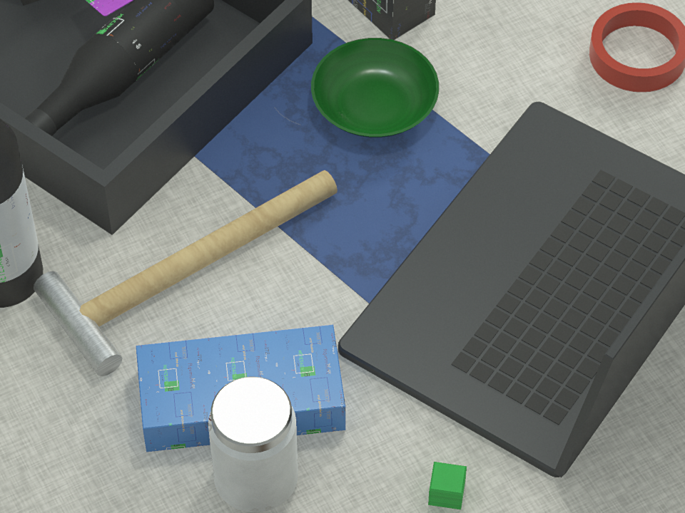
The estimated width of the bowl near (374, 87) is 12 cm.
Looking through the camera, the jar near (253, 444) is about 172 cm away.
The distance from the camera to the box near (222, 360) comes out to 185 cm.
